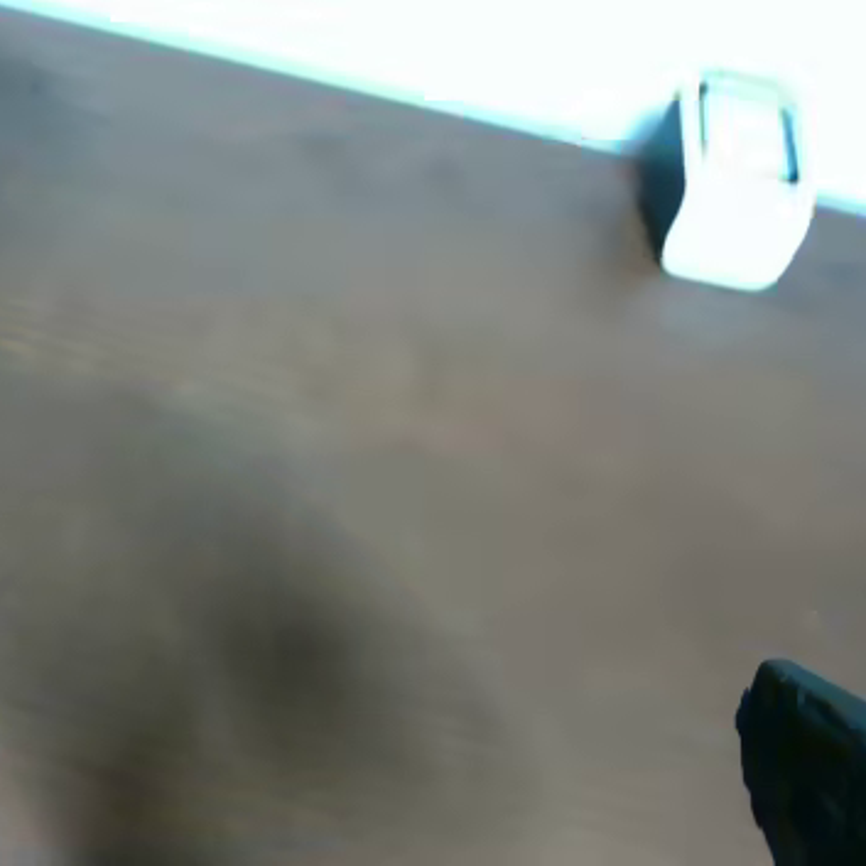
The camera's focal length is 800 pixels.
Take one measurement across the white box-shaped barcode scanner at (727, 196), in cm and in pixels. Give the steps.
Real size ≈ 14.4 cm
Opposite edges: (727, 74), (727, 285)
Size in the image = 285 - 74 = 211 px
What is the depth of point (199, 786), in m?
0.280
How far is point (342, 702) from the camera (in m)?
0.309
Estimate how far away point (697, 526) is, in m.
0.399
